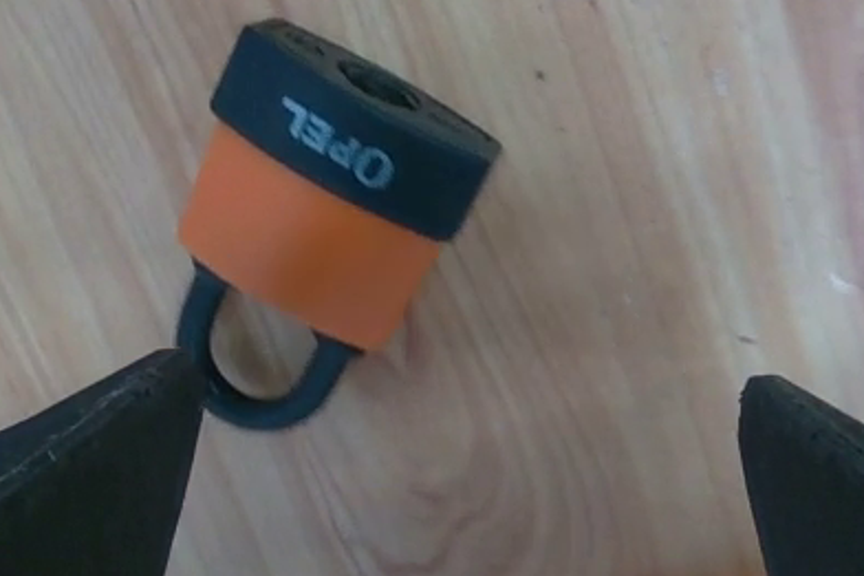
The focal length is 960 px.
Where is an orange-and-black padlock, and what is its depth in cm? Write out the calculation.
Location: (342, 175)
Edge pixels: (192, 188), (411, 297)
Size in pixels = √((411 - 192)² + (297 - 188)²) = 245 px
Physical size ≈ 4.2 cm
Distance from the camera = focal length · physical size / size in pixels = 960 · 4.2 / 245 = 16.5 cm
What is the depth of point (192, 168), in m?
0.180
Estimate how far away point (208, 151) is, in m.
0.162
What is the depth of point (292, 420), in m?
0.182
